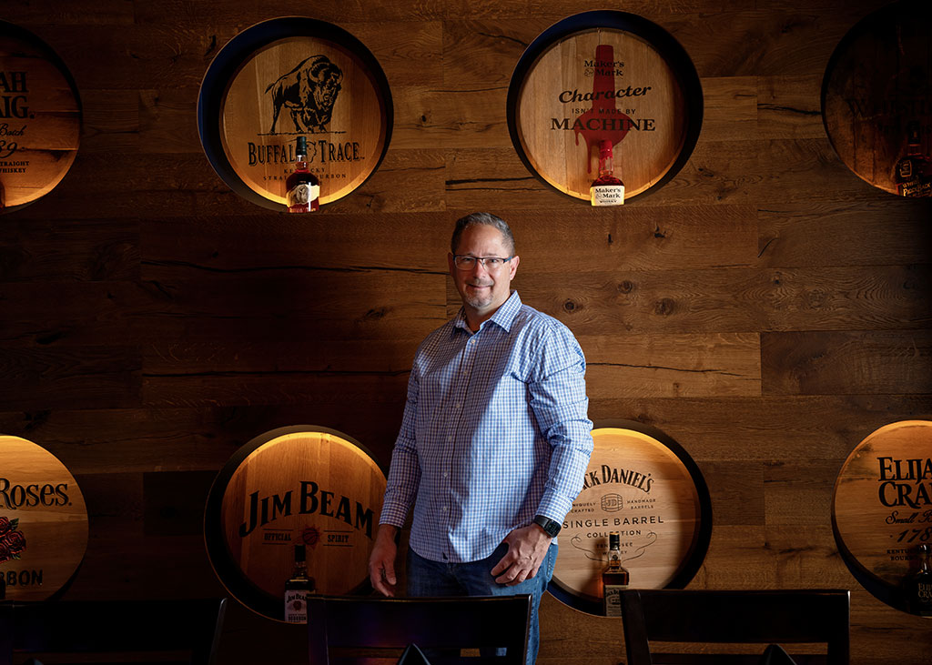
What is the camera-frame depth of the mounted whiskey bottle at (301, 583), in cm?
226.8
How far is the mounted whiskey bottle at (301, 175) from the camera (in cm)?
235.0
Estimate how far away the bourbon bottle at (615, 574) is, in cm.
227.9
